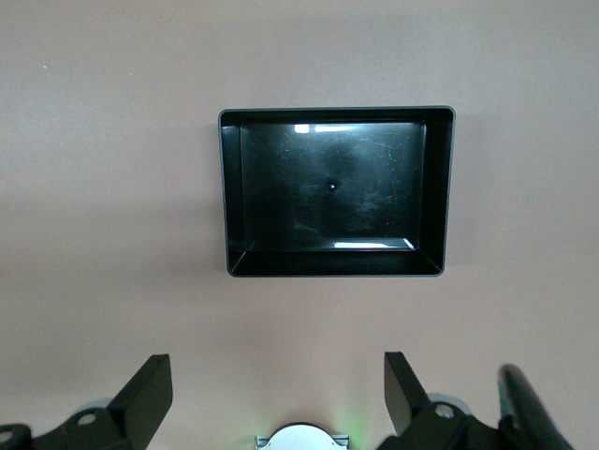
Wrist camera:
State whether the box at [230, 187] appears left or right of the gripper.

Left

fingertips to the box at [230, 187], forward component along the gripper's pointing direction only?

401 mm

